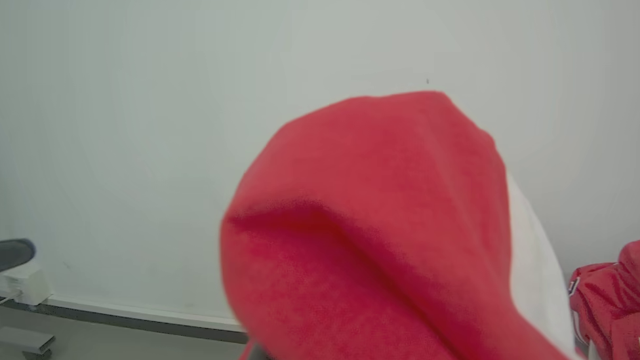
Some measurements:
Input: Depth estimate for the point at (229, 187), please.
Output: 25.7 inches
Input: What depth would a depth sensor at the camera report for the point at (566, 204)?
Output: 19.7 inches
Input: How much distance lies between the point at (233, 92) and the point at (59, 253), point to point?
Output: 26.5 inches
Input: Using depth, how far is the point at (566, 204) from the point at (56, 203)?
Output: 42.4 inches
Input: Who's farther from the camera here, the point at (56, 203) or the point at (514, 37)?
Output: the point at (56, 203)
Input: So how far is the point at (229, 187) from the point at (514, 37)?
Output: 21.8 inches
Input: From this vantage point, how far off is the point at (162, 298)?
Output: 32.3 inches
